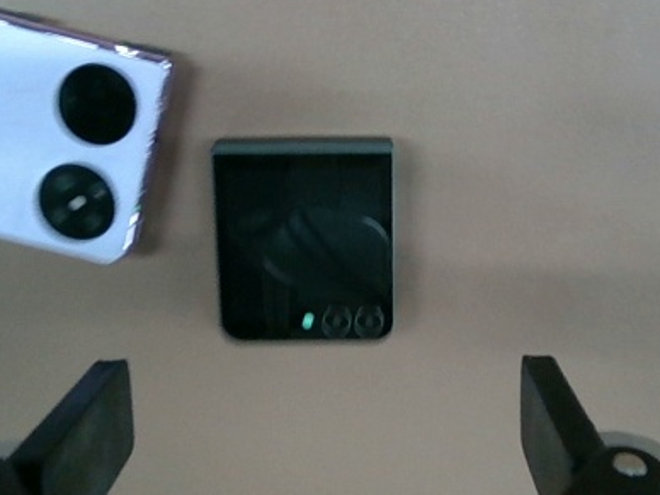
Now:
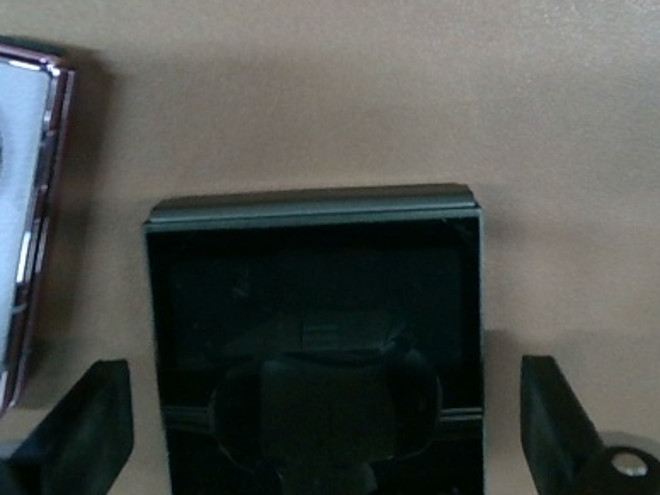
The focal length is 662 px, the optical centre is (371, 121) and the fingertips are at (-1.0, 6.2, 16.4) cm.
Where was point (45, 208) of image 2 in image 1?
[157, 139]
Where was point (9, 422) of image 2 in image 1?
[127, 261]
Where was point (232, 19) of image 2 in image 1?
[261, 39]
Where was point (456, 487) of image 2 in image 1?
[378, 304]
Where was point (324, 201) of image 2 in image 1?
[311, 142]
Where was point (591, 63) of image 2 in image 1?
[464, 70]
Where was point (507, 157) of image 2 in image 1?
[415, 122]
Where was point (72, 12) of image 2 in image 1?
[173, 32]
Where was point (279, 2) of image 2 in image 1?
[288, 30]
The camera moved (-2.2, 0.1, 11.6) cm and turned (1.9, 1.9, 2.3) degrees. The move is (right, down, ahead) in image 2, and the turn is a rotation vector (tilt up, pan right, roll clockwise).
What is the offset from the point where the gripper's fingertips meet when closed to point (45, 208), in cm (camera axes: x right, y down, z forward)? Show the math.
Same point in image 1: (157, 139)
Lens distortion: small
With the camera's turn undone = (157, 139) rotated by (-1.9, -1.9, -2.3) degrees = (133, 170)
Parallax in x = 133 - 45 = 88 px
Pixels from centre = 133 - 371 = -238 px
Depth = (focal length * move right - pixels from centre * move ahead) / parallax = (662 * (-2.2) - (-238) * 11.6) / 88 = (-1456.4 - (-2760.8)) / 88 = 1304.4 / 88 = 14.8 cm
Right of the camera = (x - centre x) * depth / focal length = (45 - 371) * 14.8 / 662 = -7.3 cm
Down from the camera = (y - centre y) * depth / focal length = (208 - 121) * 14.8 / 662 = 1.9 cm
Offset = (right, down, depth) - fingertips = (-7.3, 1.9, 14.8) - (-1.0, 6.2, 16.4) = (-6.3, -4.3, -1.6) cm
Is that point where the fingertips would close? no
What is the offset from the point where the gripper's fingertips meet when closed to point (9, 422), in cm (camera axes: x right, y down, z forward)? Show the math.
Same point in image 1: (127, 261)
Lens distortion: small
With the camera's turn undone = (127, 261) rotated by (-1.9, -1.9, -2.3) degrees = (106, 296)
Parallax in y = 296 - 422 = -126 px
Pixels from centre = 296 - 121 = 175 px
Depth = (focal length * move down - pixels from centre * move ahead) / parallax = (662 * 0.1 - 175 * 11.6) / (-126) = (66.2 - 2030) / (-126) = -1963.8 / (-126) = 15.6 cm
Right of the camera = (x - centre x) * depth / focal length = (9 - 371) * 15.6 / 662 = -8.5 cm
Down from the camera = (y - centre y) * depth / focal length = (422 - 121) * 15.6 / 662 = 7.1 cm
Offset = (right, down, depth) - fingertips = (-8.5, 7.1, 15.6) - (-1.0, 6.2, 16.4) = (-7.5, 0.9, -0.8) cm
Is that point where the fingertips would close? no
